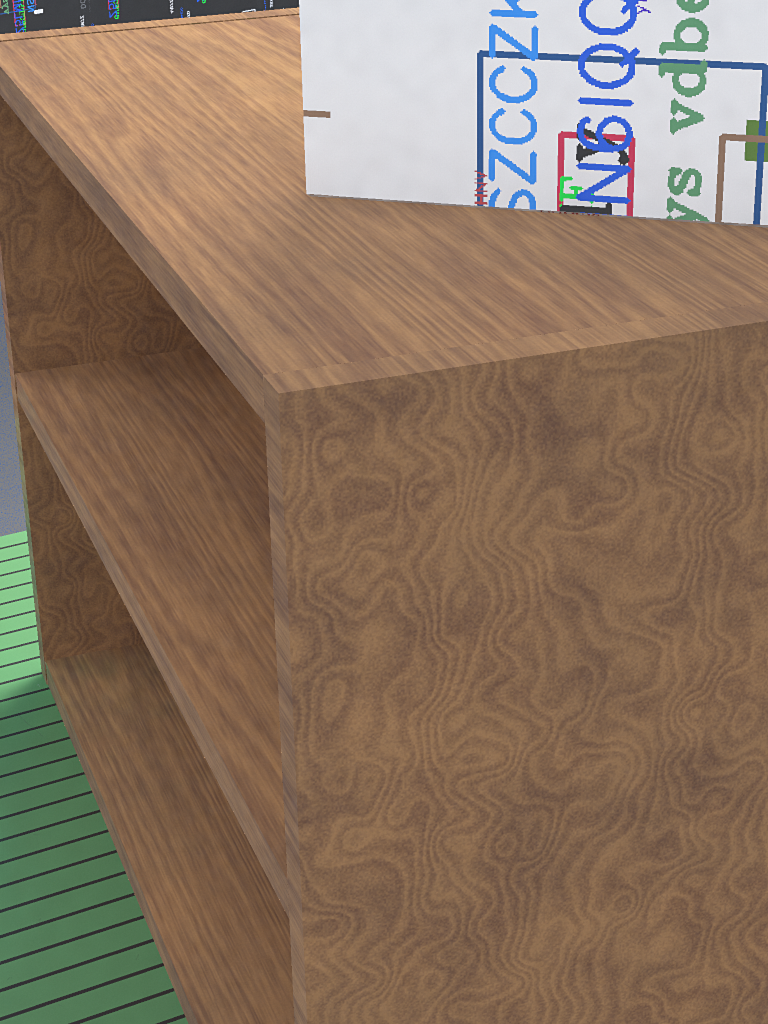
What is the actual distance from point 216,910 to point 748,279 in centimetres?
32.9

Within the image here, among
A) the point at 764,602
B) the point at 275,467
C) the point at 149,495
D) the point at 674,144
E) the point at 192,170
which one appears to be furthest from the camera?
the point at 149,495

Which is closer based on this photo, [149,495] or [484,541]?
[484,541]

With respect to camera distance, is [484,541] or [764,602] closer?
[484,541]

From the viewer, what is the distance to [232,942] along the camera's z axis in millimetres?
694

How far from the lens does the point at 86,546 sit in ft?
2.832

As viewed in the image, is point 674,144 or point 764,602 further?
point 674,144

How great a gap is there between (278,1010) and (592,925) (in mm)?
176

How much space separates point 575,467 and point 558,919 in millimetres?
126

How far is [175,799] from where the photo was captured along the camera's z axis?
2.548ft

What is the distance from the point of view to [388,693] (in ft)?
1.543

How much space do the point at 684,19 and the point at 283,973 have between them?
344 mm

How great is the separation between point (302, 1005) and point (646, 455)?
0.163 meters

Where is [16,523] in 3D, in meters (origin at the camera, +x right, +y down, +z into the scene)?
(-0.513, 0.016, 2.809)

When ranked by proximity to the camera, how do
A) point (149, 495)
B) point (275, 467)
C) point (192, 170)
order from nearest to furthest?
point (275, 467) → point (192, 170) → point (149, 495)

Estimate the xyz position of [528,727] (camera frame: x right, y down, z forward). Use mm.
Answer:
(35, 52, 488)

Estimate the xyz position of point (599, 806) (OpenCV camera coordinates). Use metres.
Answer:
(0.054, 0.074, 0.506)

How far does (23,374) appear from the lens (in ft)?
2.692

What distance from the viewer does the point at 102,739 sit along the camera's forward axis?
2.683 feet

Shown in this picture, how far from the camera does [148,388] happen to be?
803 mm

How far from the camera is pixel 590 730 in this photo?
1.624 ft

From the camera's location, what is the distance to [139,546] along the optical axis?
672 mm

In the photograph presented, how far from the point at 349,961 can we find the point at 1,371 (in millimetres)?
2942
